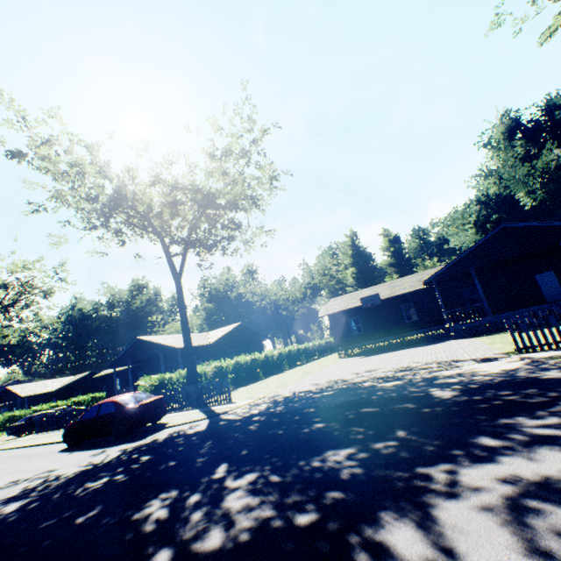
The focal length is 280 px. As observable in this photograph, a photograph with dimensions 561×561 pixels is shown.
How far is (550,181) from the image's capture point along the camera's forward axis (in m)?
26.2

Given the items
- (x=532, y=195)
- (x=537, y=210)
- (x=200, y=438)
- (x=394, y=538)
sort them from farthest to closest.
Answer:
(x=537, y=210) → (x=532, y=195) → (x=200, y=438) → (x=394, y=538)

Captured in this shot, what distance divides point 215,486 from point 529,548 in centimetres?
413

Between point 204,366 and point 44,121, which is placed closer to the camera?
point 44,121

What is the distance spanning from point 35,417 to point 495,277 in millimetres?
41600

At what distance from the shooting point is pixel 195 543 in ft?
10.6

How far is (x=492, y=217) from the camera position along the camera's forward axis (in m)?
32.9

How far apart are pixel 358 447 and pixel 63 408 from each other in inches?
1450

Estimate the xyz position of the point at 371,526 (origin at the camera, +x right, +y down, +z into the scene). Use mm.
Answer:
(917, 2486, 2836)

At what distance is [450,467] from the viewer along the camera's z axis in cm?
357

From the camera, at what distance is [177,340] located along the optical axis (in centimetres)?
2936

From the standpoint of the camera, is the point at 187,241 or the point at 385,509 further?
the point at 187,241

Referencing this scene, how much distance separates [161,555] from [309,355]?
121 feet

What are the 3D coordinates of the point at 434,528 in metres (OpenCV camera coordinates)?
(1.43, 2.31, 2.61)

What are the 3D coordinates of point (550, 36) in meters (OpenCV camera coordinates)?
(17.25, -15.62, 17.95)

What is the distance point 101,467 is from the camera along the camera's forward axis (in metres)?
7.55

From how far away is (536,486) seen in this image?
2.85 m

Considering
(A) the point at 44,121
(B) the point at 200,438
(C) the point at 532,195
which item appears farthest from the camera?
(C) the point at 532,195

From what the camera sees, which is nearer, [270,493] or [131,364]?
[270,493]

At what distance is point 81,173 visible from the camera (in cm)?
1898

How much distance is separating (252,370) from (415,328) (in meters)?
15.5

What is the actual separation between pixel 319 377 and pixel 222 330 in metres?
21.2

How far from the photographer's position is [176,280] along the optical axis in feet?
65.4
